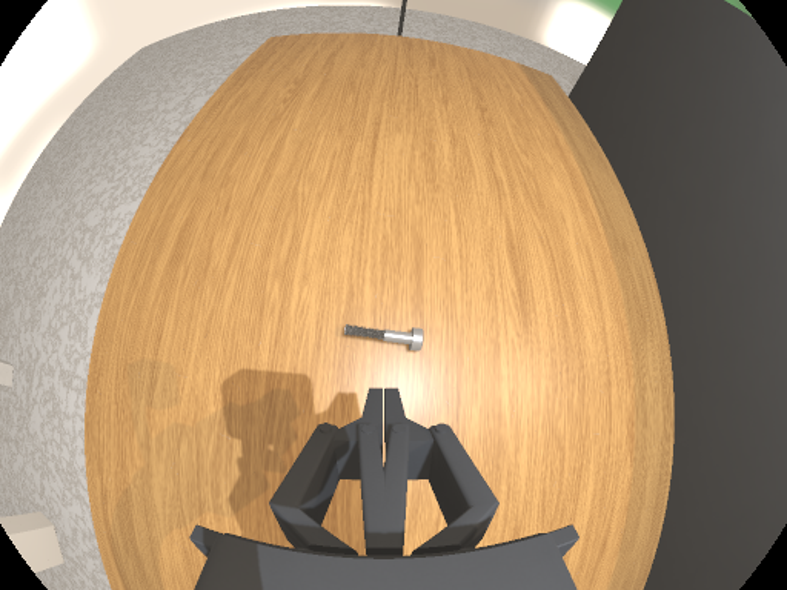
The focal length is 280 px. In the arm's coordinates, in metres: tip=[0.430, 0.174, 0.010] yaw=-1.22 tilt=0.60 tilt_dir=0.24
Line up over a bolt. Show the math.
Bolt: at (389, 335)
Where the gripper would land if lowered vertically: (374, 402)
Offset right in the image ≈ 0.011 m
Offset up in the image ≈ 0.053 m
Image right, in the arm's axes = (cos(yaw), sin(yaw)) = (cos(-1.22), sin(-1.22)) = (0.344, -0.939)
Image up, in the arm's axes = (-sin(yaw), cos(yaw)) = (0.939, 0.344)
Move = offset right × image right + offset up × image up = 0.011 × (0.344, -0.939) + 0.053 × (0.939, 0.344) = (0.054, 0.008) m
Goal = tip + move = (0.430, 0.174) + (0.054, 0.008) = (0.484, 0.182) m
Length of the move = √(0.054² + 0.008²) = 0.055 m
Lined up before the move (within 0.02 m)? 0.055 ≥ 0.02, so no
